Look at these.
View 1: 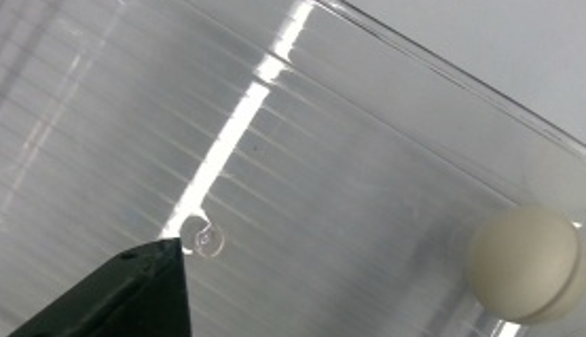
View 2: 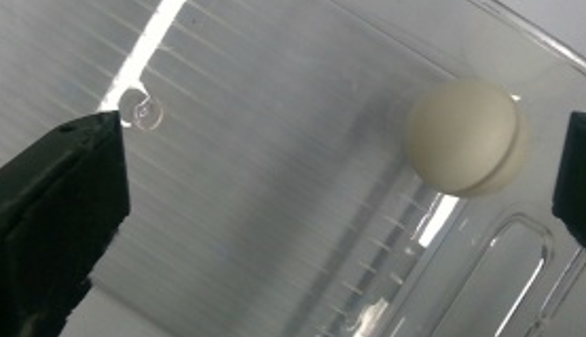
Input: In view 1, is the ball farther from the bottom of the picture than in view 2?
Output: no
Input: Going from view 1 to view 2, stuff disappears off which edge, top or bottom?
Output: top
